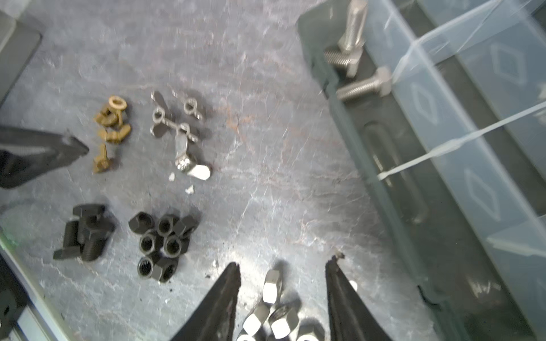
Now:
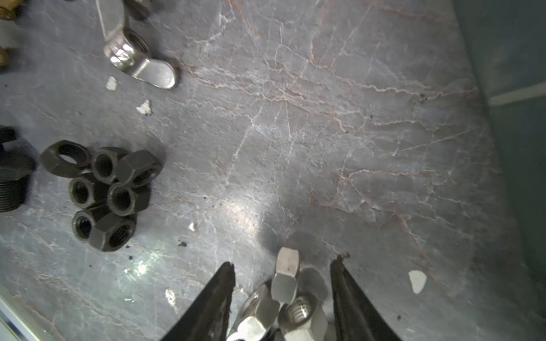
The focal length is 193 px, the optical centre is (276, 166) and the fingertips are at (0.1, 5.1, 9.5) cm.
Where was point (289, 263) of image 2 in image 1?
[273, 277]
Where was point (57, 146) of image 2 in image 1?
[138, 214]
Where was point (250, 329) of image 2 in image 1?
[251, 322]
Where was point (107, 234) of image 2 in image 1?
[163, 268]
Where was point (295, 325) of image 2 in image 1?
[278, 318]
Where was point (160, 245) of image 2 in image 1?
[192, 279]
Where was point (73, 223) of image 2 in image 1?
[138, 265]
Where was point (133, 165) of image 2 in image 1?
[185, 223]
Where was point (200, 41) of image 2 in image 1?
[224, 154]
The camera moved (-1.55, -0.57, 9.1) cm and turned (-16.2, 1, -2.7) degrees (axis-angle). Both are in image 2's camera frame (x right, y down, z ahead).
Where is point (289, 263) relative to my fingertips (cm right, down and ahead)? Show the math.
Match in image 1: (273, 277)
Lens distortion: small
Corrected for the turn = (273, 277) rotated by (16.2, -1, 2.7) degrees = (267, 213)
Parallax in y = 213 − 263 = -50 px
Pixels from centre = 213 − 166 = 47 px
Depth = (focal length × move down − pixels from centre × move ahead) ÷ parallax = (193 × (-0.57) − 47 × 9.1) ÷ (-50) = (-110.01 − 427.7) ÷ (-50) = -537.71 ÷ (-50) = 10.8 cm
Right of the camera ≈ 0.7 cm
Down from the camera ≈ 5.1 cm
Offset = (right, down, depth) − fingertips = (0.7, 5.1, 10.8) − (0.1, 5.1, 9.5) = (0.6, 0.0, 1.3) cm
Is that point where the fingertips would close? maybe
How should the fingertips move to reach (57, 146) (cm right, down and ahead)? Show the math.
Match in image 1: (138, 214)
Lens distortion: small
Corrected for the turn = (138, 214) rotated by (16.2, -1, 2.7) degrees = (136, 152)
Parallax in x = 136 − 57 = 79 px
Pixels from centre = 136 − 276 = -140 px
Depth = (focal length × move right − pixels from centre × move ahead) ÷ parallax = (193 × (-1.55) − (-140) × 9.1) ÷ 79 = (-299.15 − (-1274)) ÷ 79 = 974.85 ÷ 79 = 12.3 cm
Right of the camera ≈ -14.1 cm
Down from the camera ≈ -1.2 cm
Offset = (right, down, depth) − fingertips = (-14.1, -1.2, 12.3) − (0.1, 5.1, 9.5) = (-14.2, -6.3, 2.8) cm
Is that point where the fingertips would close? no
